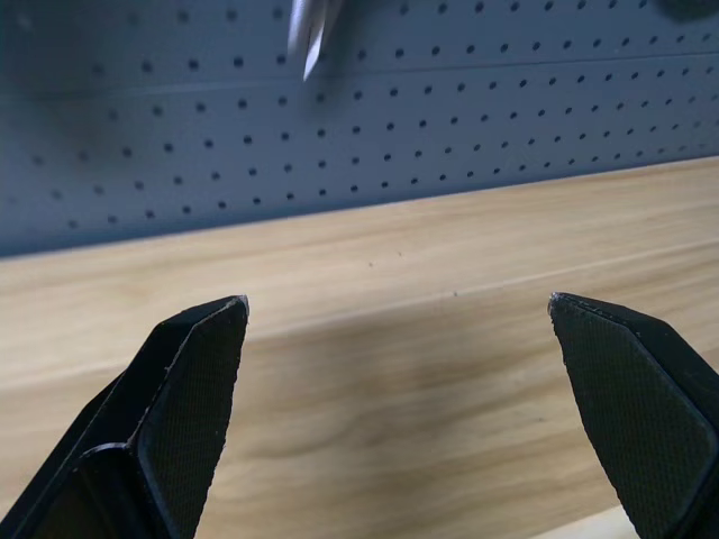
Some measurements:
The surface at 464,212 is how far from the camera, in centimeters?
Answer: The surface at 464,212 sits about 35.1 cm away.
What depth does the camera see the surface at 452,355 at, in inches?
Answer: The surface at 452,355 sits about 10.0 in away.
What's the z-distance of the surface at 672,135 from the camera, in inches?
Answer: I'd say 15.2 in.
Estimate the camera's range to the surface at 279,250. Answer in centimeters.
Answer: I'd estimate 31.1 cm.
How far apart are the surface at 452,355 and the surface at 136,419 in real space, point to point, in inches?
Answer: About 8.4 in, straight-line.
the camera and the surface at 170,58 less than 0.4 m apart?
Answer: yes
